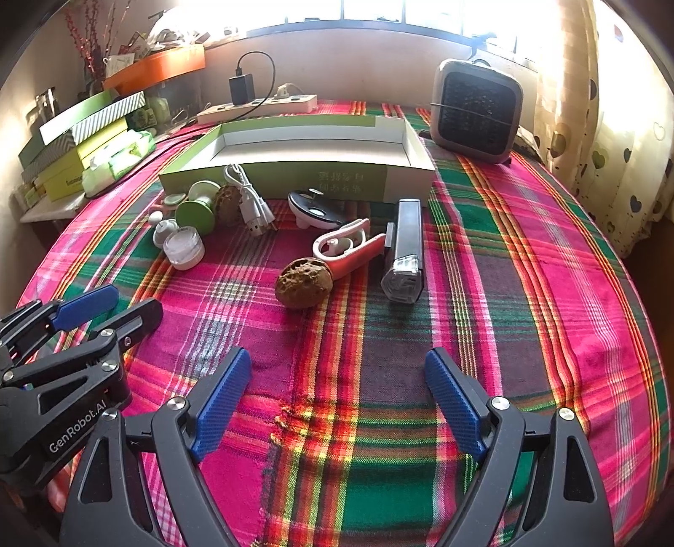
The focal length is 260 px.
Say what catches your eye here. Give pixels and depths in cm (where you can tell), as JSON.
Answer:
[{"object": "white jar", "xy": [183, 248], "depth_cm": 14.7}, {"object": "small heater", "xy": [478, 110], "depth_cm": 22.5}, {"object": "white USB cable", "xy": [251, 198]}, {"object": "curtain", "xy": [611, 126]}, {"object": "charger", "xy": [242, 90], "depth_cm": 38.8}, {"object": "green spool", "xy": [198, 213], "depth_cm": 15.9}]

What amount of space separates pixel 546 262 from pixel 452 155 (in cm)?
19.0

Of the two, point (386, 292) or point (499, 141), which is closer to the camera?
point (386, 292)

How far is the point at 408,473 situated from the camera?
0.08 meters

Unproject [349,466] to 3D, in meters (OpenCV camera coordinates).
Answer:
(0.006, 0.075, 0.086)

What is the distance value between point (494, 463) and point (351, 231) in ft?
0.45

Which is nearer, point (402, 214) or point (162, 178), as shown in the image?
point (402, 214)

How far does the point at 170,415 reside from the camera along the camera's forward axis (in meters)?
0.06

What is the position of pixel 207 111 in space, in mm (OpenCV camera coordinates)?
(-270, -364, 415)

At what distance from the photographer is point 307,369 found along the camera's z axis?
0.12 meters

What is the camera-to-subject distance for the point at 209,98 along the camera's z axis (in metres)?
0.51

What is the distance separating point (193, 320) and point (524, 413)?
16.2 cm

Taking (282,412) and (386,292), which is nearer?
(282,412)

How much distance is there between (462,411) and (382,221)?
0.14 m

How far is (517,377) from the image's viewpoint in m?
0.11

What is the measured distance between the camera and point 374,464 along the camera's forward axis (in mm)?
87

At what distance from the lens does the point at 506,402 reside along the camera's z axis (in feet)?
0.22

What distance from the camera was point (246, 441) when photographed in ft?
0.30
